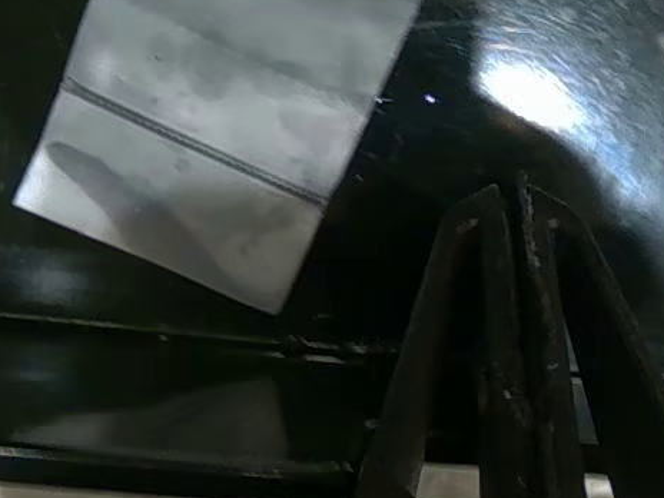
By my estimate, the spot at pixel (209, 201) is 6 inches from the camera.
The spot at pixel (641, 233) is at a depth of 5 inches.
In camera coordinates, the spot at pixel (218, 149) has a depth of 5 inches.
